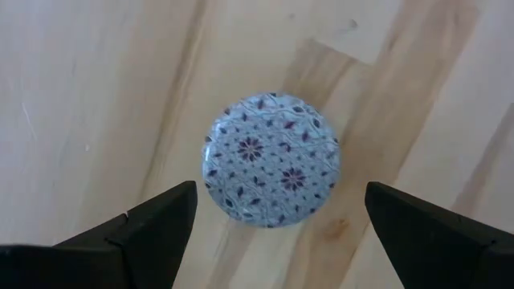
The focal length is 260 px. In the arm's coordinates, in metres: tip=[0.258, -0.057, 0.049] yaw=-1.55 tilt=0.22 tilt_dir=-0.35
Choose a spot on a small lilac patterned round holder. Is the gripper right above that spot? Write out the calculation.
Small lilac patterned round holder: at (271, 156)
Where the gripper would land: (281, 189)
Error right in the picture ≈ -0.005 m
Error up in the picture ≈ 0.014 m
Picture right, in the arm's axes = (cos(yaw), sin(yaw)) = (cos(-1.55), sin(-1.55)) = (0.021, -1.000)
Picture up, in the arm's axes = (-sin(yaw), cos(yaw)) = (1.000, 0.021)
Move = error right × picture right + error up × picture up = -0.005 × (0.021, -1.000) + 0.014 × (1.000, 0.021) = (0.014, 0.005) m
Target = tip + move = (0.258, -0.057) + (0.014, 0.005) = (0.272, -0.052) m
Distance to move = √(0.014² + 0.005²) = 0.015 m
Lined up (within 0.02 m)? 0.015 < 0.02, so yes
